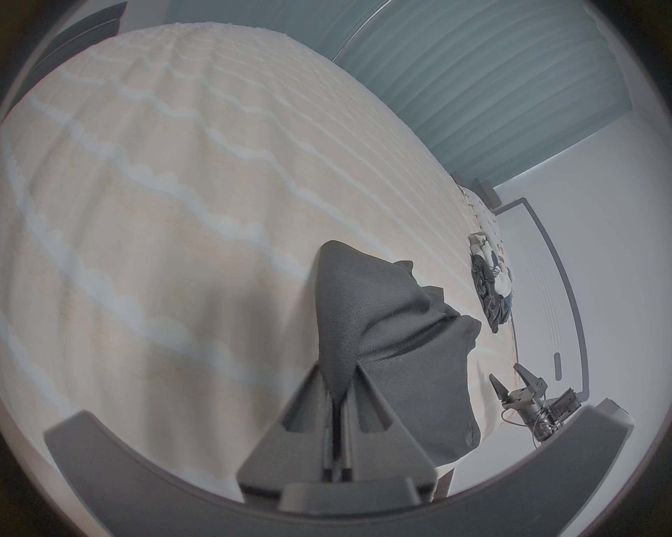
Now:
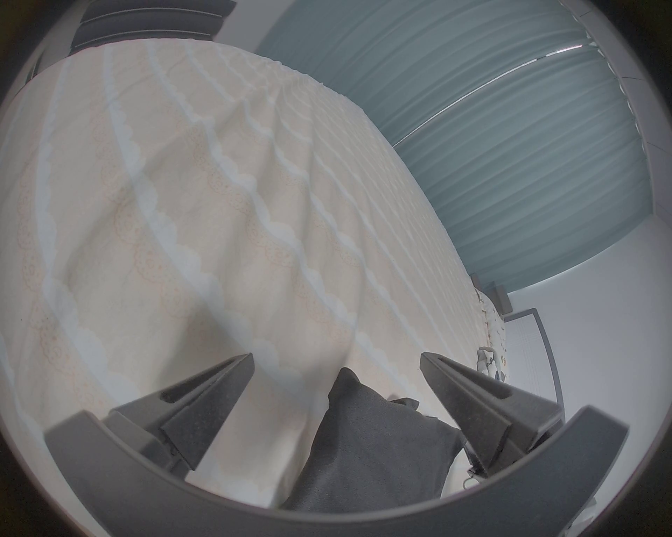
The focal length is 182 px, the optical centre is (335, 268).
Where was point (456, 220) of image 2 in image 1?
[422, 119]
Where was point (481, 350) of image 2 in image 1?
[472, 236]
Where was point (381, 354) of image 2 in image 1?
[310, 193]
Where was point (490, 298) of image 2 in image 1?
[476, 192]
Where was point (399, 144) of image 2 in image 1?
[338, 57]
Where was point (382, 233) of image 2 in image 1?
[304, 108]
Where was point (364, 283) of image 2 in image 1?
[277, 137]
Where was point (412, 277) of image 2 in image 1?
[354, 145]
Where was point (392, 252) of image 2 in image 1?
[320, 122]
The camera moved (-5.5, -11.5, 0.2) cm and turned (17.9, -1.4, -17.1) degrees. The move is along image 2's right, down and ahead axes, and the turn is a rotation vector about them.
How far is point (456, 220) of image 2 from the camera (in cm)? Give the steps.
In image 1: (422, 119)
Lens distortion: too large to triangulate
Depth by eye ~ 125.6 cm
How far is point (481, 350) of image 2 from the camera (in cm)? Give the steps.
In image 1: (472, 236)
Lens distortion: too large to triangulate
Depth by eye ~ 60.1 cm
